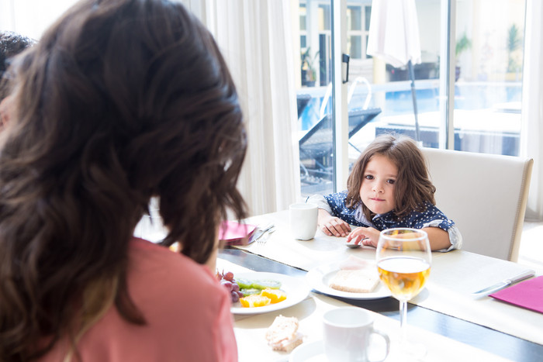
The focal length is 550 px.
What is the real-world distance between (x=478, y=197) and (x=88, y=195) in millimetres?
1509

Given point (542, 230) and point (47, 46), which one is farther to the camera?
point (542, 230)

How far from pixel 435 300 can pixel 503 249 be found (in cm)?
70

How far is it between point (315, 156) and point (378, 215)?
1903 mm

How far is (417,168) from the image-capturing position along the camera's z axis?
5.92 ft

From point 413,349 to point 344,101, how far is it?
2.76m

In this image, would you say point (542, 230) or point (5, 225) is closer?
point (5, 225)

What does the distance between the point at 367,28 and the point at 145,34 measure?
3.46m

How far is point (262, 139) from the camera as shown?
118 inches

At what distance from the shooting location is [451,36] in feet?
14.1

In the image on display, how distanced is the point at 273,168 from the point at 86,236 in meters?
2.56

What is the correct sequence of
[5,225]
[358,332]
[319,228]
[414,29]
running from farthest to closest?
[414,29] → [319,228] → [358,332] → [5,225]

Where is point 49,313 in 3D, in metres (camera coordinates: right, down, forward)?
(-0.21, 0.12, 0.52)

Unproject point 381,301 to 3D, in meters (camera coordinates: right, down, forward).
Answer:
(0.22, 0.24, 1.10)

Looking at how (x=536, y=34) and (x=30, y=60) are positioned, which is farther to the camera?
(x=536, y=34)

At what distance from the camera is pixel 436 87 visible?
4441mm

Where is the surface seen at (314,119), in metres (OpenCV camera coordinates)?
(0.28, -0.40, 3.65)

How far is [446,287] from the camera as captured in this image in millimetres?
1154

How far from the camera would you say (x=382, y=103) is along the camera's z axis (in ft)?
13.5

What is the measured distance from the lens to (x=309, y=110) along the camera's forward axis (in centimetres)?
362

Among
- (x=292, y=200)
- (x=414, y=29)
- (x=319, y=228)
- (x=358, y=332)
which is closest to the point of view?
(x=358, y=332)

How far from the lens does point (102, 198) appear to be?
52cm

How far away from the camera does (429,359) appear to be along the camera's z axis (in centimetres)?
85
